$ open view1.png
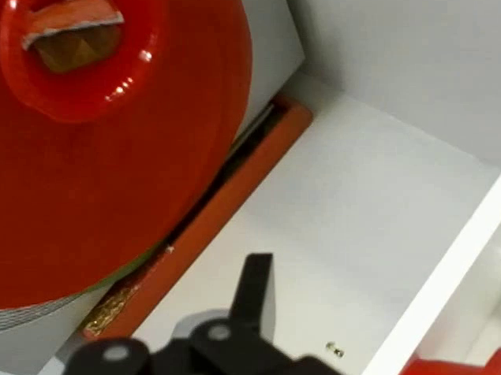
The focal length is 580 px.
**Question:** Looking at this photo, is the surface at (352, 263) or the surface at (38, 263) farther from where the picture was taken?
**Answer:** surface at (352, 263)

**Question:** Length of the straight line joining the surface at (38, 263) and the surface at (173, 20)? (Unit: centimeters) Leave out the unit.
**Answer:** 28.3

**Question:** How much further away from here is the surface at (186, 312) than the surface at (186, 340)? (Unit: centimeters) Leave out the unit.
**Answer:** 66.4

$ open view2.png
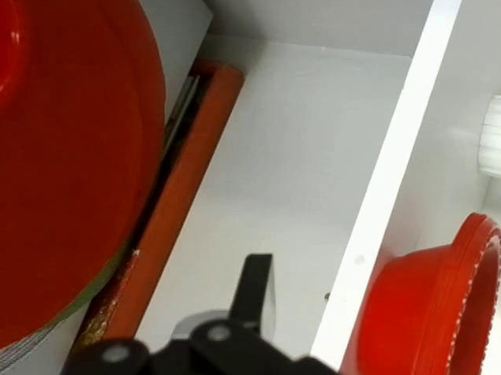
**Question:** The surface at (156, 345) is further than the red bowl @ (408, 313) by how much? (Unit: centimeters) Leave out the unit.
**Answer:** 42.7

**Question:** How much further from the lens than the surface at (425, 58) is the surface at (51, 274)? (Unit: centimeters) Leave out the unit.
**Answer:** 26.6

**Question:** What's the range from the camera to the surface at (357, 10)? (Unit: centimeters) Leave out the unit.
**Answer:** 69.5

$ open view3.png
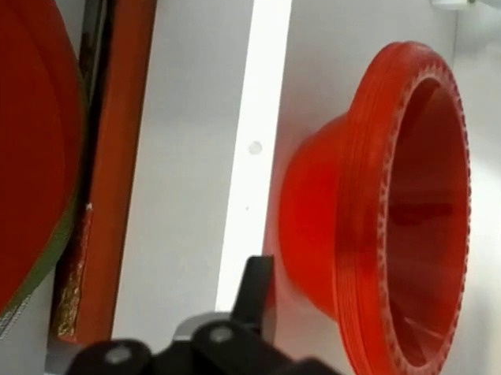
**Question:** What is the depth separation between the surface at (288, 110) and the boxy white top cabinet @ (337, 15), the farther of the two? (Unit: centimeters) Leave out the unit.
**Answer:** 3.8

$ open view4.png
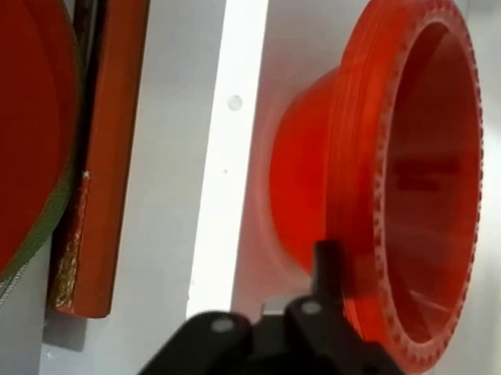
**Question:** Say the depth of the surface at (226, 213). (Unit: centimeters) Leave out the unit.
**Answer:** 21.3

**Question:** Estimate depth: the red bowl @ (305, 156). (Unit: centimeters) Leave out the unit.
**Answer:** 20.6

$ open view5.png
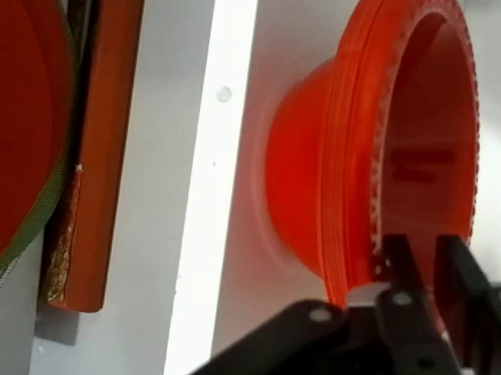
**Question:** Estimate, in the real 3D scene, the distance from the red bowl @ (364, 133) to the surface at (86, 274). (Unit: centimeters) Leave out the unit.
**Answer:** 52.5

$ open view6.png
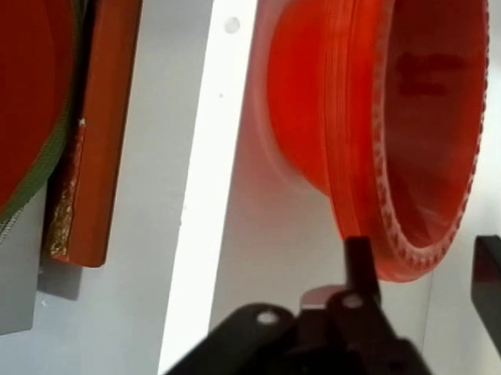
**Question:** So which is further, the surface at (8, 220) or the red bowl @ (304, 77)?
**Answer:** surface at (8, 220)

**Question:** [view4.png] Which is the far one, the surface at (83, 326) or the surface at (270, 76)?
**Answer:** surface at (83, 326)

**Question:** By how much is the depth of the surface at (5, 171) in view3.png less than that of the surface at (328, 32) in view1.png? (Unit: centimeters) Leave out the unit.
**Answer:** 21.0

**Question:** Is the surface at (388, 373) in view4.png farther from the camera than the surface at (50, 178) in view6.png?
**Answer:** No

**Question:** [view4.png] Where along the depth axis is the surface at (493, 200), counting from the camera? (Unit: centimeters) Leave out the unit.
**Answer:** 43.3

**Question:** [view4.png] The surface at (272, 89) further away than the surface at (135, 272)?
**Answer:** No

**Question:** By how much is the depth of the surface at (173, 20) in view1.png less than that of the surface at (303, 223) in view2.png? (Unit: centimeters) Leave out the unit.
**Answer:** 11.2

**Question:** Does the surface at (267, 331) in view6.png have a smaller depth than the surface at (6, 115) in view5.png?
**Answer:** Yes

